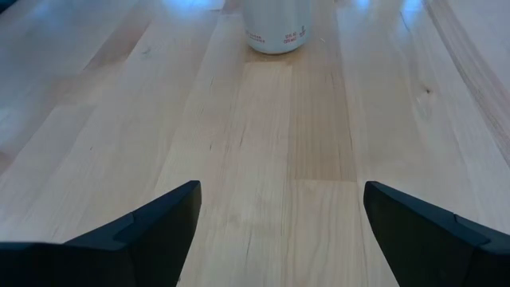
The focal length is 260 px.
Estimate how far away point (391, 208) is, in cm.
8.7
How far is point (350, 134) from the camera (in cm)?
19.2
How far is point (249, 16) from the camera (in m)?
0.242
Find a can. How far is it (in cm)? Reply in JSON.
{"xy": [276, 18], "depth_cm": 23.3}
